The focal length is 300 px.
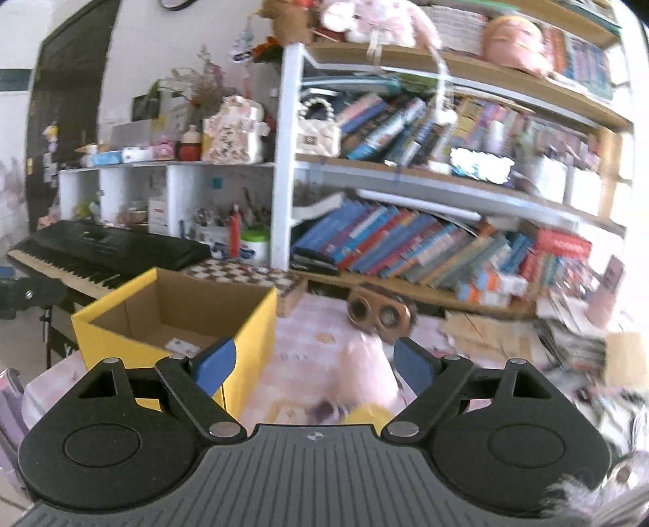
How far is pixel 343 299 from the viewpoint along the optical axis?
759 mm

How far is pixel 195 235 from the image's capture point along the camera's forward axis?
0.973 meters

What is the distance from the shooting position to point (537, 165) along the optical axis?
0.502 metres

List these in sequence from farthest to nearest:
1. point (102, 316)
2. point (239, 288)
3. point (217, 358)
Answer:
point (239, 288), point (102, 316), point (217, 358)

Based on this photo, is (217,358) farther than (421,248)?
No

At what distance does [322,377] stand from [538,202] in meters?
0.589

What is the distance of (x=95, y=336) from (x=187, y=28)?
1.239 meters

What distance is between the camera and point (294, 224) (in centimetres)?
76.6

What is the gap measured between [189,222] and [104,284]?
0.410 m

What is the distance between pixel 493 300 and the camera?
0.650 meters

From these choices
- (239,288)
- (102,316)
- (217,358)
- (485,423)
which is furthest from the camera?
(239,288)

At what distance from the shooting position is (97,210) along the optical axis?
40.08 inches

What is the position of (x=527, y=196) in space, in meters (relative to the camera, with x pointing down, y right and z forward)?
(-0.165, 0.482, 0.543)

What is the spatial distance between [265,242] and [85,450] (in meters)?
0.806

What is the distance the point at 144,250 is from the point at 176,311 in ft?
1.232

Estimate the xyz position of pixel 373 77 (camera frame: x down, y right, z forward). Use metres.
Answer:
(-0.421, 0.133, 0.558)

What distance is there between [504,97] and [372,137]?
0.375m

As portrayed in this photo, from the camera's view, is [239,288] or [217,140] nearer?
[239,288]

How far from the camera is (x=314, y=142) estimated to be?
652 mm

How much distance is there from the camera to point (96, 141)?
1.164m

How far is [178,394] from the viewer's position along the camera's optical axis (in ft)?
0.217

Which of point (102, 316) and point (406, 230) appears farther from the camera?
point (406, 230)

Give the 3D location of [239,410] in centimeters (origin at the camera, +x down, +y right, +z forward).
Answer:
(17.9, -9.3, 34.9)
